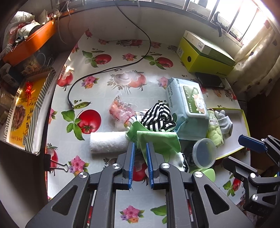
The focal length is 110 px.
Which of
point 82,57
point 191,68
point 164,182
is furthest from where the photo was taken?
point 191,68

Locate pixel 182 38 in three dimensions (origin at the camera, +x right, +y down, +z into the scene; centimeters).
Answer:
(19.0, -34.3, 34.8)

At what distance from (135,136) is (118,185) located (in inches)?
6.04

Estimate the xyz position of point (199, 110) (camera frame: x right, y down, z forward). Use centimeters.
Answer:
(14.7, -1.8, 23.1)

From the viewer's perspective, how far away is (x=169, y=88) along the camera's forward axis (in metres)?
0.29

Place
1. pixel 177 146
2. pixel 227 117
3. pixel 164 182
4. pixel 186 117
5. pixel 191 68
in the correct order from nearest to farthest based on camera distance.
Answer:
pixel 164 182, pixel 177 146, pixel 186 117, pixel 227 117, pixel 191 68

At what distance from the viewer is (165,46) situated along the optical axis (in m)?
0.44

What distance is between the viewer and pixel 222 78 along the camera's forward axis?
0.42 meters

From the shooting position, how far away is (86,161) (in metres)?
0.22

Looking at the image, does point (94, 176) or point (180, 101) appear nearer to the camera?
point (94, 176)

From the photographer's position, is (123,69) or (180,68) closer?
(123,69)

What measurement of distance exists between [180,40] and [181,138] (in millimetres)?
422

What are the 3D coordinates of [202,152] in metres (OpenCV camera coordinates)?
(0.141, 0.078, 0.202)

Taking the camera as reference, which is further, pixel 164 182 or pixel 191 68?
pixel 191 68

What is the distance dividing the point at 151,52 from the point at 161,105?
30.4 cm

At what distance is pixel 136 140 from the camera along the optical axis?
222mm

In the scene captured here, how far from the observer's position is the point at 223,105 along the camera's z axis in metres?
0.34

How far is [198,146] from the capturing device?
0.671ft

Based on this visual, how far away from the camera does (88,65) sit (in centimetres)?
33.1

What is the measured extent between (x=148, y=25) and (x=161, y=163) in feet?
1.68

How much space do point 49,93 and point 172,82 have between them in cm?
42.2

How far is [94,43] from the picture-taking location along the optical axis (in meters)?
0.36
